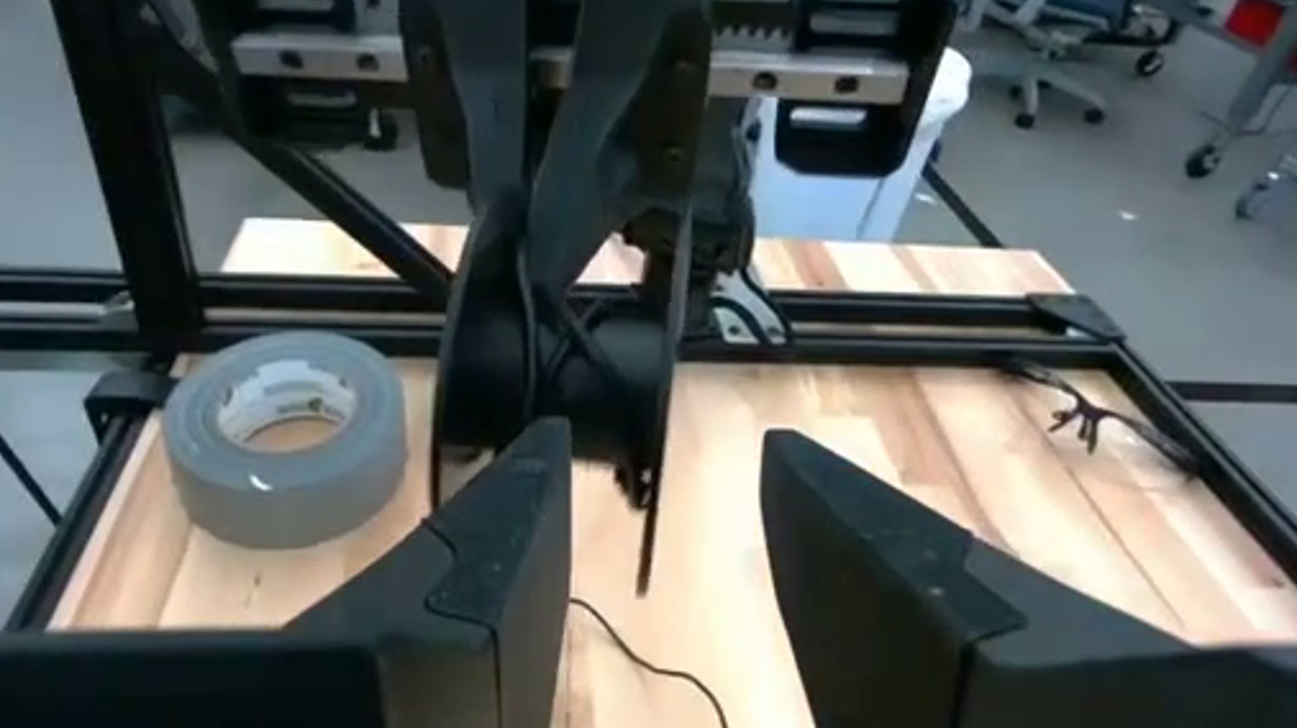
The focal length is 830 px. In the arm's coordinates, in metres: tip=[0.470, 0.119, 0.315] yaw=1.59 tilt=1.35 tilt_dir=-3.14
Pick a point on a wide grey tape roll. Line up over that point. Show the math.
Wide grey tape roll: pixel (267, 501)
Going straight down, the gripper lands: below the image
Offset right in the image ≈ -0.172 m
Offset up in the image ≈ 0.233 m
Image right, in the arm's axes = (cos(yaw), sin(yaw)) = (cos(1.59), sin(1.59)) = (-0.019, 1.000)
Image up, in the arm's axes = (-sin(yaw), cos(yaw)) = (-1.000, -0.019)
Move = offset right × image right + offset up × image up = -0.172 × (-0.019, 1.000) + 0.233 × (-1.000, -0.019) = (-0.230, -0.176) m
Goal = tip + move = (0.470, 0.119) + (-0.230, -0.176) = (0.240, -0.057) m
Length of the move = √((-0.230)² + (-0.176)²) = 0.290 m
Already lined up (within 0.02 m)? 0.290 ≥ 0.02, so no
